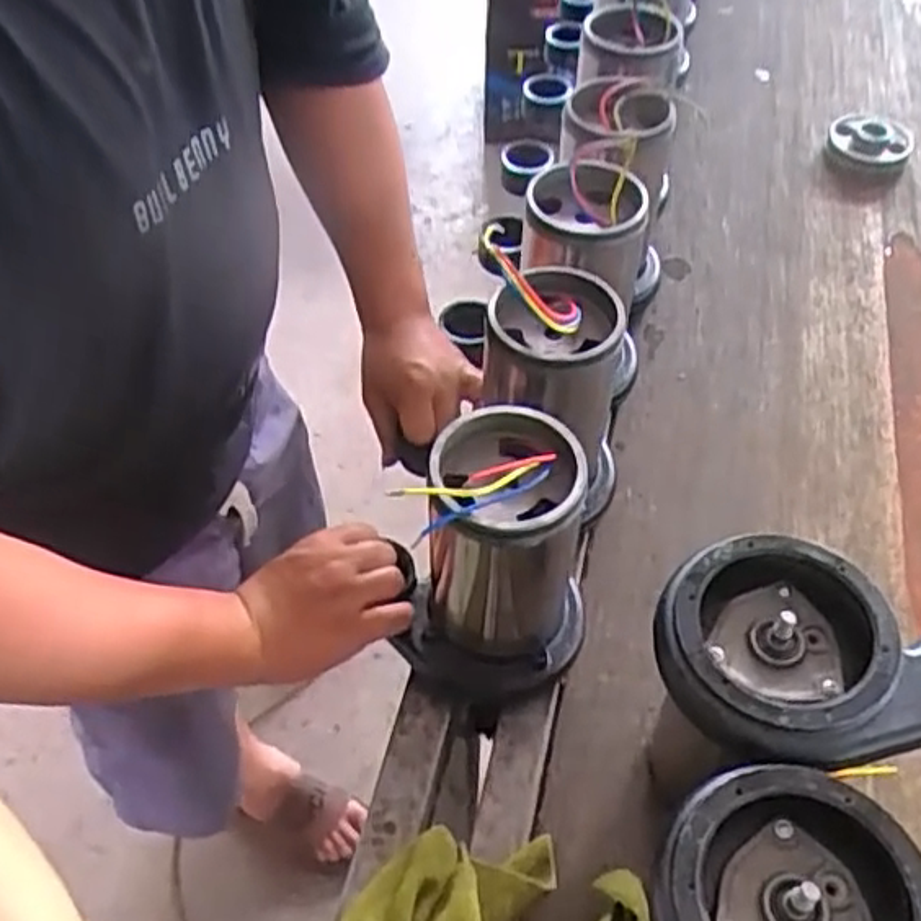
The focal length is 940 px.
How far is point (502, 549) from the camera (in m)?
0.544
